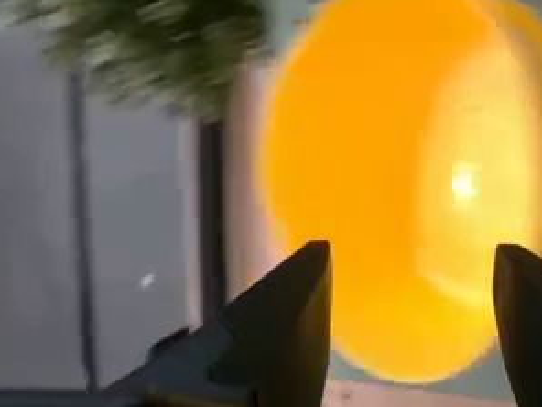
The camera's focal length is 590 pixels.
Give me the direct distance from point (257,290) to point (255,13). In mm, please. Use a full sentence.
The straight-line distance between point (257,290) and point (255,13) is 252 millimeters.
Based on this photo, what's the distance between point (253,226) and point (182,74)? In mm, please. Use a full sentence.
The actual distance between point (253,226) and point (182,74) is close to 202 millimeters.
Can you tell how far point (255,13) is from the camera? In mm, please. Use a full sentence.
Along the camera's viewing axis, point (255,13) is 311 millimeters out.
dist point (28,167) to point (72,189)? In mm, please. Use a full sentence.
A string stretched from point (28,167) to point (72,189) would measure 199 millimeters.
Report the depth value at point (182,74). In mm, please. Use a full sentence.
The image puts point (182,74) at a depth of 323 millimeters.
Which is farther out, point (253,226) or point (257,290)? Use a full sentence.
Comparing point (253,226) with point (257,290), the object at greater depth is point (253,226).
